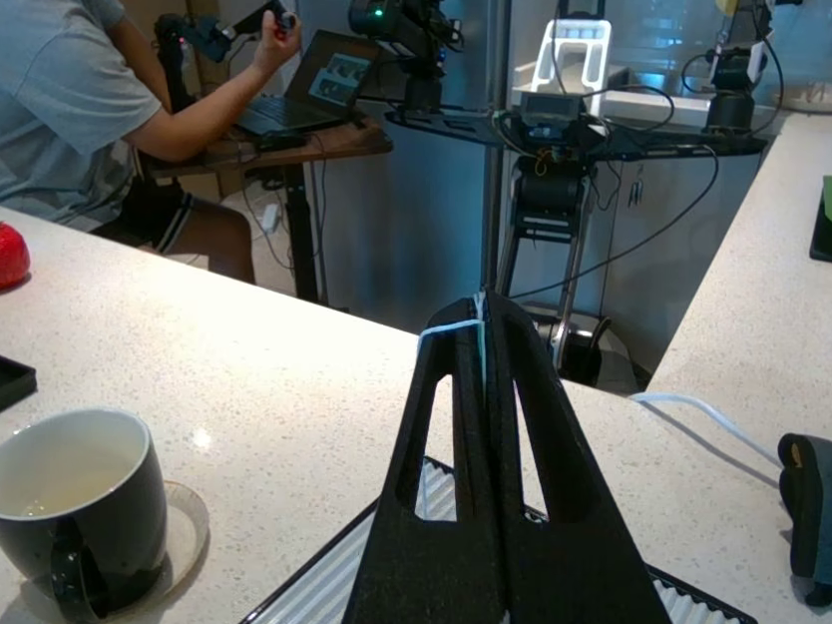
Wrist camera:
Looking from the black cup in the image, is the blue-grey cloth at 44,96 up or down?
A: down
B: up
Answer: B: up
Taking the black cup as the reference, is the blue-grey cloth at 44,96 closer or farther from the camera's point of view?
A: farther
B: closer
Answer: A: farther
